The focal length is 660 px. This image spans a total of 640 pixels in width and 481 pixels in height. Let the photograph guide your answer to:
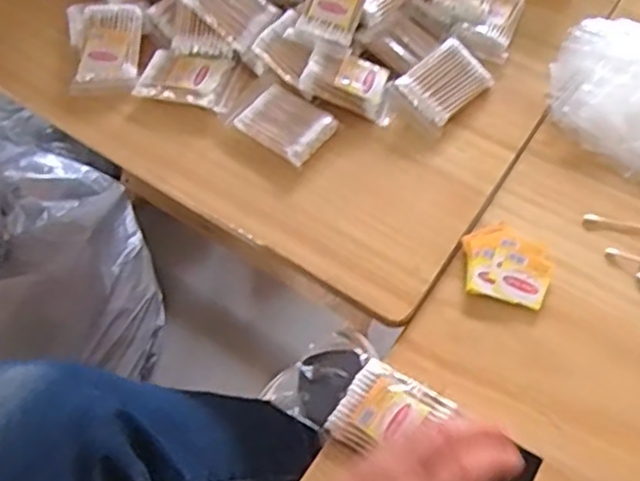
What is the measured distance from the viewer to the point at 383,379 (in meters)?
0.481

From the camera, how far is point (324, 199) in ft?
1.859

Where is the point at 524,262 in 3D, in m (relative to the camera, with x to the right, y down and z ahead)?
(0.164, 0.018, 0.513)

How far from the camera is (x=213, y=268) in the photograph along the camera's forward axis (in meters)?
1.141

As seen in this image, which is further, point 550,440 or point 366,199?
point 366,199

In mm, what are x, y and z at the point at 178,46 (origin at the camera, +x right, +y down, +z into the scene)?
(-134, -187, 642)

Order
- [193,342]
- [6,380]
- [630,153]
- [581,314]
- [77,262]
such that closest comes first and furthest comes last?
[6,380] → [581,314] → [630,153] → [77,262] → [193,342]

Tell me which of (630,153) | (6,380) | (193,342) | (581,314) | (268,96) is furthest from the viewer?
(193,342)

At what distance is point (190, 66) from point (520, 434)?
43.8 centimetres

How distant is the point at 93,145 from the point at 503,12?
1.346 ft

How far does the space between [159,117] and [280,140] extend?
124 millimetres

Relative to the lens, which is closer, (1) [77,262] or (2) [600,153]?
(2) [600,153]

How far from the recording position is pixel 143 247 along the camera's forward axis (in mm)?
1092

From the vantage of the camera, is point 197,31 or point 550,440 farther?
point 197,31

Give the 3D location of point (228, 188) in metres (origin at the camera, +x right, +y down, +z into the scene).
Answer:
(-0.077, -0.045, 0.575)

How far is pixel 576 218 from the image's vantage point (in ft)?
1.759

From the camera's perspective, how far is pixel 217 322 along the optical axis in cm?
110.5

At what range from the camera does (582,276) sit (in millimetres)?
509

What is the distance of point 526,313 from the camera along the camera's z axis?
19.79 inches

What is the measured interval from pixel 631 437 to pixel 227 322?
74.8 centimetres

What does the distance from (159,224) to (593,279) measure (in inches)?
32.99

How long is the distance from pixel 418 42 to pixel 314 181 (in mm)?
176

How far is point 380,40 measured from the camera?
2.020 feet
